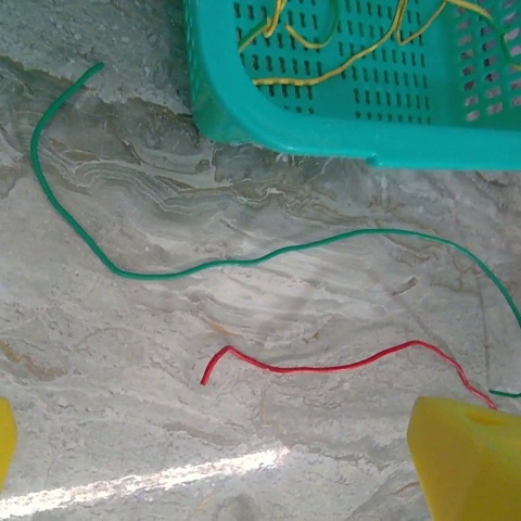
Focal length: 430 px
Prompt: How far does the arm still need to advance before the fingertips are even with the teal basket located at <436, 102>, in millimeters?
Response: 252 mm

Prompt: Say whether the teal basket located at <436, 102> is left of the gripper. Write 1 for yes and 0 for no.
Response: 0

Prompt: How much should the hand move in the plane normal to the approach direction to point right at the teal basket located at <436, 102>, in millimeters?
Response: right by 160 mm; up by 44 mm

